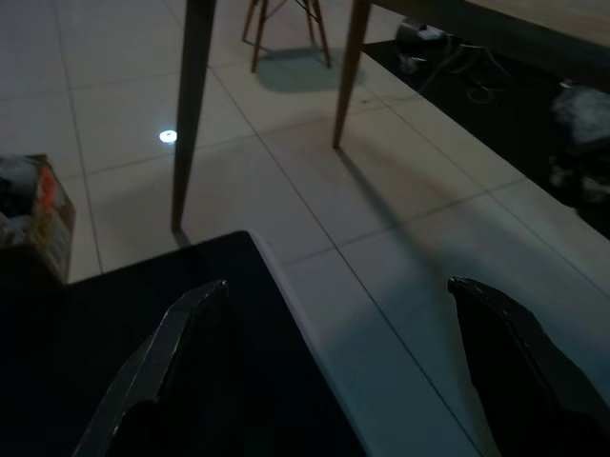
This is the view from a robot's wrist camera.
In the actual world, point (205, 268) is how far from point (456, 409) in cm? A rough figure will do. Format: JSON
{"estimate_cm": 63}
So how far away from us is point (348, 333) in this picture in cm? A rough figure will do. Format: JSON
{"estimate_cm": 87}
Distance from camera: which is greater, point (593, 283) or point (456, 409)? Format: JSON
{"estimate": "point (593, 283)"}
Tell me the distance from the viewpoint to point (359, 381). Measure in cm. A rough figure will do. Format: JSON
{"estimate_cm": 80}
How much distance separates the camera from point (593, 37) in cm? A rough figure will do. Format: JSON
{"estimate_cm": 19}
What distance separates point (348, 333) from point (593, 37) in cm? A rough figure will do. Format: JSON
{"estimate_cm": 76}
please estimate depth for point (205, 268)
Measure in cm. A rough figure will do. Format: JSON
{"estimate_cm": 95}
How far into the scene is point (257, 239), counting from the camera in cm? A rough figure will do. Format: JSON
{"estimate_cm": 104}
